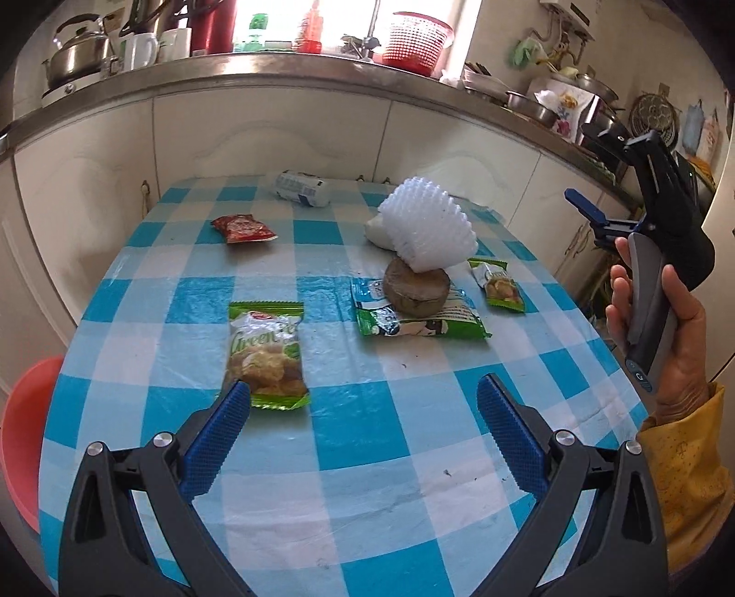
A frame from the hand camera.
Would a student be correct in claiming the camera is closer to the green pea wrapper located at column 267, row 349 than to the small green wrapper located at column 499, row 285?
Answer: Yes.
If the crumpled white pack and the larger green wrapper located at column 427, row 324 were towed in a line straight toward the camera, would the larger green wrapper located at column 427, row 324 be in front?
Answer: Yes.
If this photo were flipped horizontally, left to right, would the brown round disc be on the right or left side of the crumpled white pack?
Answer: Left.
Which way should the wrist shift in the image, left or right, to go from hovering above the green pea wrapper located at column 267, row 349 to hovering above the brown round disc?
Answer: Right.
To bring the larger green wrapper located at column 427, row 324 toward the crumpled white pack, should the gripper drag it leftward in the image?
Answer: Yes.
Moving straight from the camera at a steady speed, which of the crumpled white pack or the brown round disc would be reached later?
Answer: The crumpled white pack.
